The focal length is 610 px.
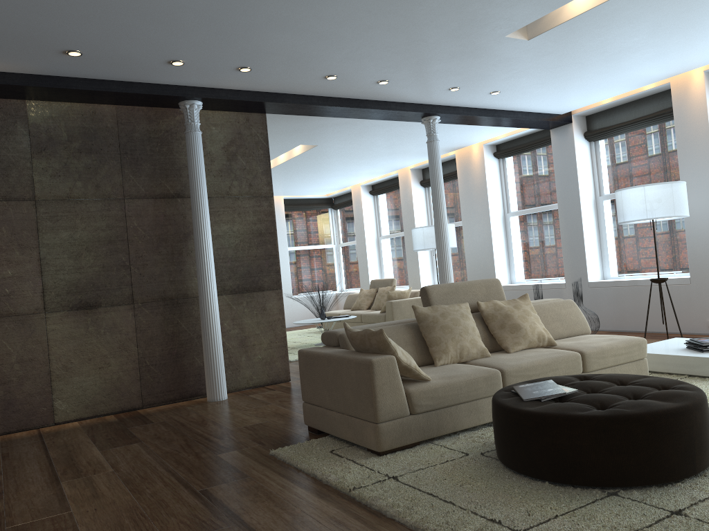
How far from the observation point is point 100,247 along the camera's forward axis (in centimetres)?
570

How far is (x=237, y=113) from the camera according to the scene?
6.46 meters

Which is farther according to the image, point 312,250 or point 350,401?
point 312,250

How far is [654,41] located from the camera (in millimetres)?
5744

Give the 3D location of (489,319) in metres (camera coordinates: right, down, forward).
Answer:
(1.04, 0.42, 4.73)

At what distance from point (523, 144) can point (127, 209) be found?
6263mm

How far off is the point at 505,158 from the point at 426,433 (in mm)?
7300

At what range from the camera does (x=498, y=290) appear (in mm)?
5031

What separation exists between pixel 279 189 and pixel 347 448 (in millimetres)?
9536

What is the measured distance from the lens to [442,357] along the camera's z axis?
428 cm

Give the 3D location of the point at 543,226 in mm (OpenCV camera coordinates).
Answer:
(2923, -606, 9512)

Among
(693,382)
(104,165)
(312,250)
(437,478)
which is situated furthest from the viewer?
(312,250)

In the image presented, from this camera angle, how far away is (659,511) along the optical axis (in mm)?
2473

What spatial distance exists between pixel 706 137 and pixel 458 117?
9.18 feet

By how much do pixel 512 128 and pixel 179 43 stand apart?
18.5 feet

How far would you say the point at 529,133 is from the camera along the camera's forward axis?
372 inches

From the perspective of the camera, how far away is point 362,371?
143 inches

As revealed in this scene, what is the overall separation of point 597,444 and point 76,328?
4576mm

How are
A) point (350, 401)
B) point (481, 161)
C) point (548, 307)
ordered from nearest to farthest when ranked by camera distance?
1. point (350, 401)
2. point (548, 307)
3. point (481, 161)

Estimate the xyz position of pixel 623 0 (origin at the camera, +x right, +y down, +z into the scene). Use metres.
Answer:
(2.07, -2.05, 4.73)

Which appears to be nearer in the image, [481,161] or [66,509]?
[66,509]

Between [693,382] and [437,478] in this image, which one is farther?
[693,382]

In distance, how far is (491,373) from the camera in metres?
4.00
